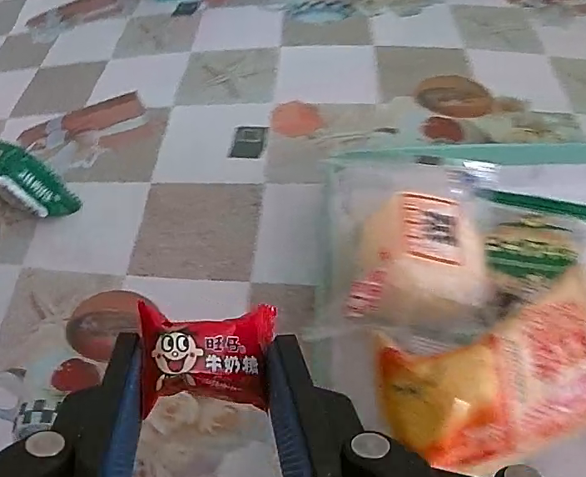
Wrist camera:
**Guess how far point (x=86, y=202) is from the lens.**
Approx. 28.4 cm.

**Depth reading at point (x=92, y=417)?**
Approx. 7.9 cm.

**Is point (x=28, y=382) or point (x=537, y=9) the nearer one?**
Point (x=28, y=382).

